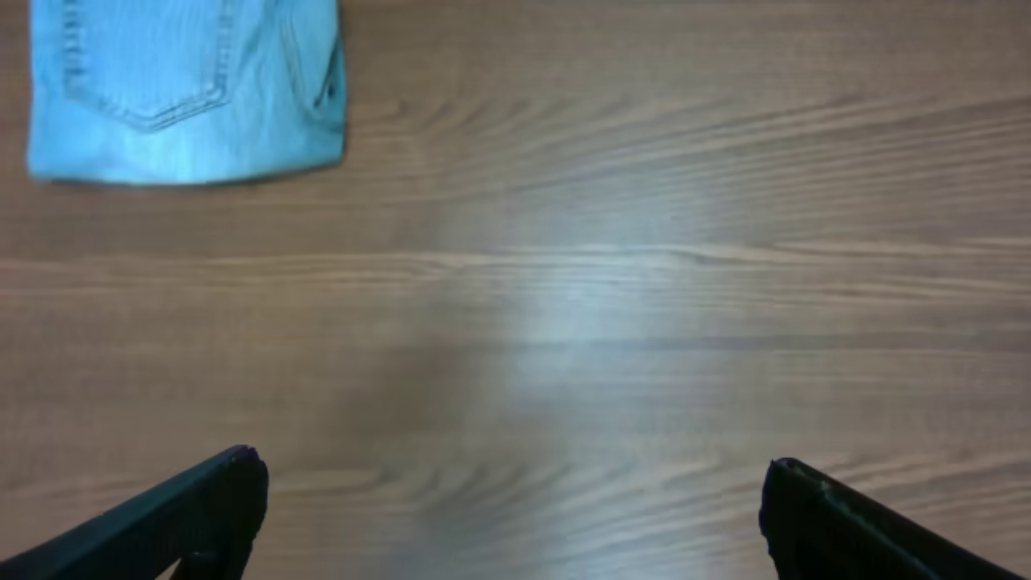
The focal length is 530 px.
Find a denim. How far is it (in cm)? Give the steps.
Location: (190, 87)
Opposite edges: (34, 92), (345, 92)
Size in pixels = 345 - 34 = 311 px
Real size: about 21.6 cm
Distance = focal length * real size / size in pixels = 530 * 21.6 / 311 = 36.8 cm
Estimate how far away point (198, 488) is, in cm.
7.6
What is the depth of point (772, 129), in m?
0.417
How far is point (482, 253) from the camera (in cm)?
40.3
